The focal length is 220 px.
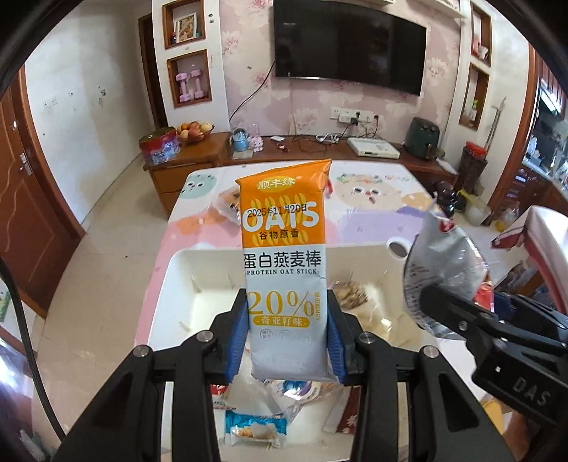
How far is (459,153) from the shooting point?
1.35 m

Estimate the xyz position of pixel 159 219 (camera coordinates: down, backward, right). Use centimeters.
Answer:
(-16.8, -147.6, -93.6)

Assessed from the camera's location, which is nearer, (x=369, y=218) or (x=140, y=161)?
(x=369, y=218)

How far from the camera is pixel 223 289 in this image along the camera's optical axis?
323 mm

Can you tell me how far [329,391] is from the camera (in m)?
0.20

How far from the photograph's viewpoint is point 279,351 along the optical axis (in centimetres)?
10.4

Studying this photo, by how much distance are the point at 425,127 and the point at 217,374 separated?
1.77m

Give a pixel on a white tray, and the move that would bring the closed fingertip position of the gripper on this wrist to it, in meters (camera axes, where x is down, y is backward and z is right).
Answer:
(185, 274), offset (0.012, -0.154, -0.137)

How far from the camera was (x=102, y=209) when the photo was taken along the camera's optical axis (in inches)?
64.47

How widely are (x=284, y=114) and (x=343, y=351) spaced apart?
163.8 centimetres

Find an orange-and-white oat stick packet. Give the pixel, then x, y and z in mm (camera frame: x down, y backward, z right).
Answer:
(284, 270), at (14, -103, 1)

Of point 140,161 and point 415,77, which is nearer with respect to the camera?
point 415,77

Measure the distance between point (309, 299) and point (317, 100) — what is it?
1.61m

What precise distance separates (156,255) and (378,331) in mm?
1373

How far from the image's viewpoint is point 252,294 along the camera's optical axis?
0.346 feet

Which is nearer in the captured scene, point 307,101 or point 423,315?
point 423,315

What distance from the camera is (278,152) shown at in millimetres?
1313

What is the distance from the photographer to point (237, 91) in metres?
1.25

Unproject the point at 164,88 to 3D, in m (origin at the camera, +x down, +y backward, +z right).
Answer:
(-1.044, -1.056, -0.810)
